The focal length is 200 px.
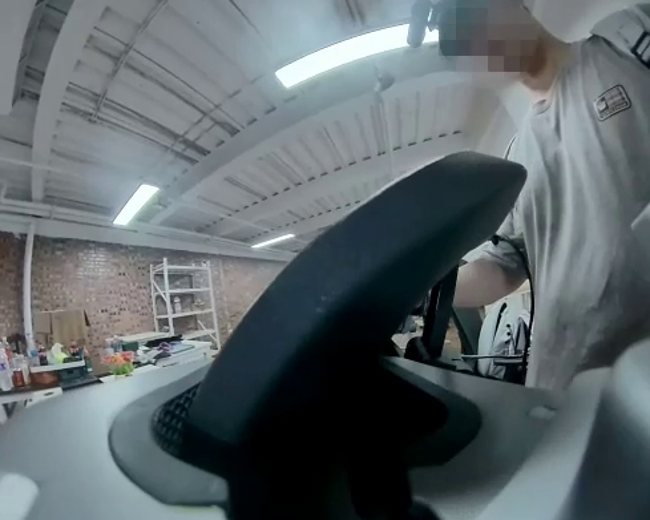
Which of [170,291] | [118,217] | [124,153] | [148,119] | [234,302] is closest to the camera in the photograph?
[148,119]

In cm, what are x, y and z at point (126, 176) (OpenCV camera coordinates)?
(-266.7, -120.3, 186.6)

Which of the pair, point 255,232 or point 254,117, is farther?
point 255,232

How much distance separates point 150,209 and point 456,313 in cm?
407.7

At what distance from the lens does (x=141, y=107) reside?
3.770ft

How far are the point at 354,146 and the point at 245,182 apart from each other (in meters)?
1.807

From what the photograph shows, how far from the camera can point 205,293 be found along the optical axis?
4003 millimetres

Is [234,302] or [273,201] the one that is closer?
[273,201]

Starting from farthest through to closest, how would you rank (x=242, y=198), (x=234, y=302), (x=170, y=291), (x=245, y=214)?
(x=234, y=302), (x=245, y=214), (x=242, y=198), (x=170, y=291)

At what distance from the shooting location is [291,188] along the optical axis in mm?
3560

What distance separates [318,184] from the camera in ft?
11.234

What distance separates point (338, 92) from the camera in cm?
156.3

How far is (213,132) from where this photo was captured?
184.1 centimetres

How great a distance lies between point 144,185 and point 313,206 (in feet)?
11.468

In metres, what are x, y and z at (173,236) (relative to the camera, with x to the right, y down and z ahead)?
(-3.104, -0.525, 3.438)

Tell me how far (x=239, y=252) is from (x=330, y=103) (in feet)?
14.708

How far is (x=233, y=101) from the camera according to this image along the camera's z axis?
5.094 feet

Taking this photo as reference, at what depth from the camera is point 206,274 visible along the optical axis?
4.172 m

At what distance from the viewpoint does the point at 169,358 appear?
1.219 metres

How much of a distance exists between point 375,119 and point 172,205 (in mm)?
3063

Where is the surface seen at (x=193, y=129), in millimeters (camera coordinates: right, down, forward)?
(-1394, -1460, 1697)

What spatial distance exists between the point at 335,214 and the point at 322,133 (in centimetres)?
267.7

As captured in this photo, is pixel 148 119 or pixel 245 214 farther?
pixel 245 214
